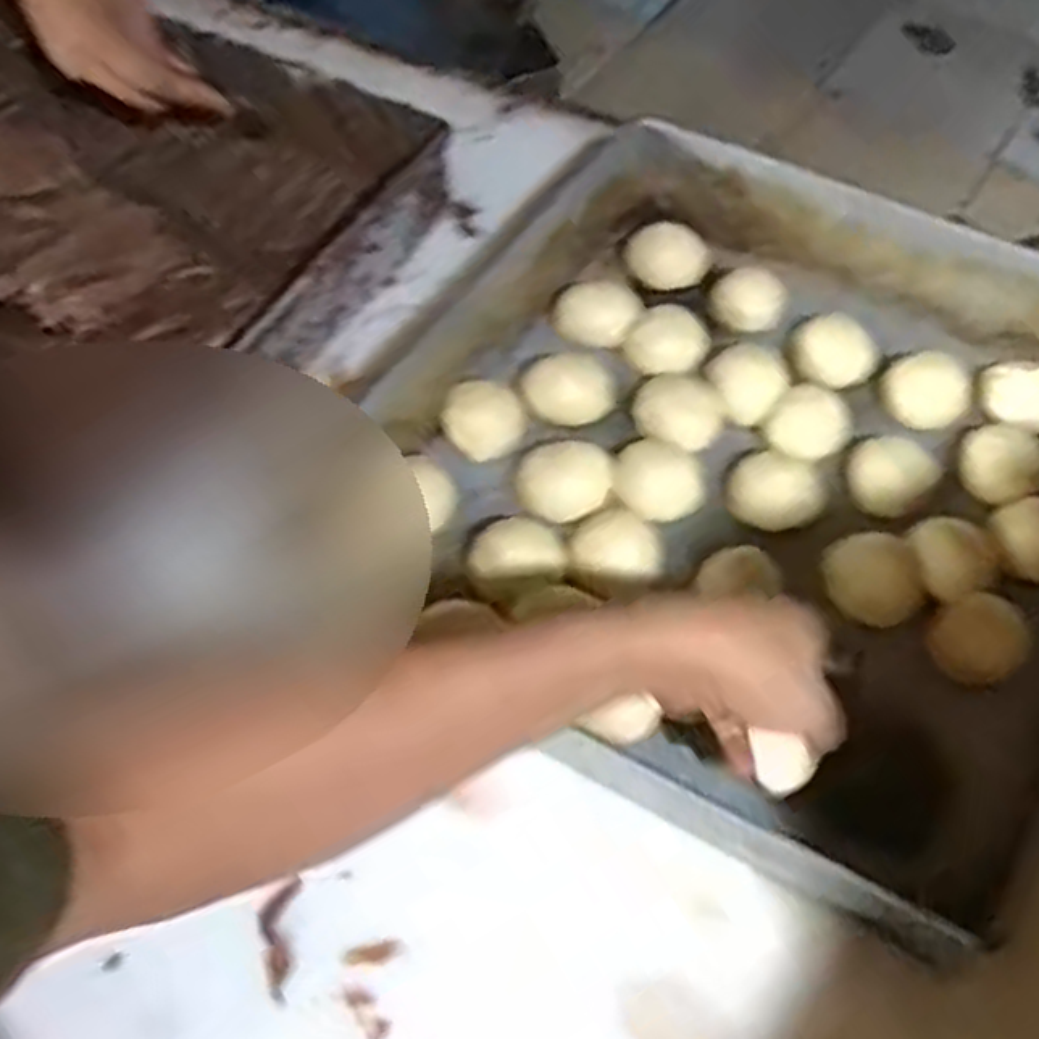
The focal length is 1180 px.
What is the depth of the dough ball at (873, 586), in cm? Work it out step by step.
Endpoints: (824, 580), (921, 580)
Actual size ≈ 5.5 cm
Size in pixels = 921 - 824 = 97 px
Distance = focal length * actual size / size in pixels = 1180 * 5.5 / 97 = 66.9 cm
